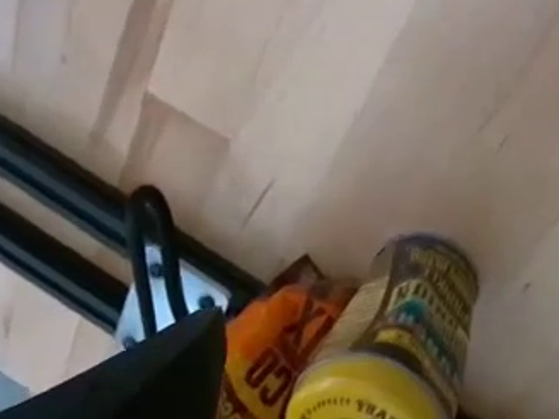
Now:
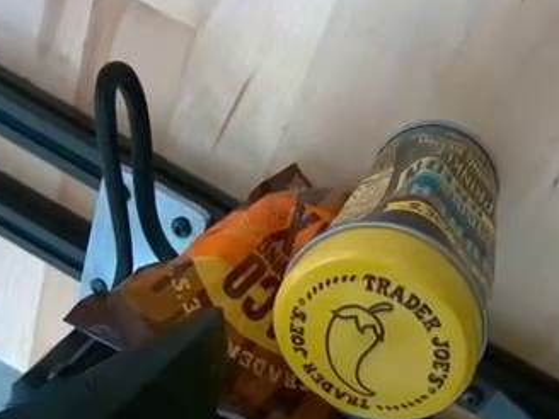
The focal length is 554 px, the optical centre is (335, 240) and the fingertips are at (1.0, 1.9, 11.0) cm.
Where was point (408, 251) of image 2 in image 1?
[391, 382]
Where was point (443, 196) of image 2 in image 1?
[425, 321]
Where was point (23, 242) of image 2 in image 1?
[60, 296]
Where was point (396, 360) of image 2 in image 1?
out of view
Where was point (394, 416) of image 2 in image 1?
out of view
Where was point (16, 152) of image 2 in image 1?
[60, 221]
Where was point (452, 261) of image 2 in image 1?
[425, 389]
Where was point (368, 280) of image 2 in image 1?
[359, 404]
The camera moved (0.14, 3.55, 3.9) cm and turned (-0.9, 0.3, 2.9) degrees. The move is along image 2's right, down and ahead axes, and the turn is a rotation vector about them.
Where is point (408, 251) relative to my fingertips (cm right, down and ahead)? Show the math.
Match in image 1: (391, 382)
Lens distortion: small
With the camera's turn undone = (391, 382) rotated by (0.9, -0.3, -2.9) degrees = (395, 370)
Parallax in y = 370 − 251 = 119 px
Pixels from centre = 370 − 240 = 130 px
Depth = (focal length × move down − pixels from centre × move ahead) ÷ parallax = (554 × 3.55 − 130 × 3.9) ÷ 119 = (1966.7 − 507) ÷ 119 = 1459.7 ÷ 119 = 12.3 cm
Right of the camera = (x − centre x) × depth ÷ focal length = (408 − 335) × 12.3 ÷ 554 = 1.6 cm
Down from the camera = (y − centre y) × depth ÷ focal length = (251 − 240) × 12.3 ÷ 554 = 0.2 cm
Offset = (right, down, depth) − fingertips = (1.6, 0.2, 12.3) − (1.0, 1.9, 11.0) = (0.6, -1.7, 1.3) cm
Would closing now pinch that exact spot? no
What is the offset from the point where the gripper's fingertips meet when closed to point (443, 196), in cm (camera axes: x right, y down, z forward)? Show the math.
Match in image 1: (425, 321)
Lens distortion: small
With the camera's turn undone = (425, 321) rotated by (0.9, -0.3, -2.9) degrees = (426, 308)
Parallax in y = 308 − 196 = 112 px
Pixels from centre = 308 − 240 = 68 px
Depth = (focal length × move down − pixels from centre × move ahead) ÷ parallax = (554 × 3.55 − 68 × 3.9) ÷ 112 = (1966.7 − 265.2) ÷ 112 = 1701.5 ÷ 112 = 15.2 cm
Right of the camera = (x − centre x) × depth ÷ focal length = (443 − 335) × 15.2 ÷ 554 = 3.0 cm
Down from the camera = (y − centre y) × depth ÷ focal length = (196 − 240) × 15.2 ÷ 554 = -1.2 cm
Offset = (right, down, depth) − fingertips = (3.0, -1.2, 15.2) − (1.0, 1.9, 11.0) = (2.0, -3.1, 4.2) cm
Would closing now pinch that exact spot? no
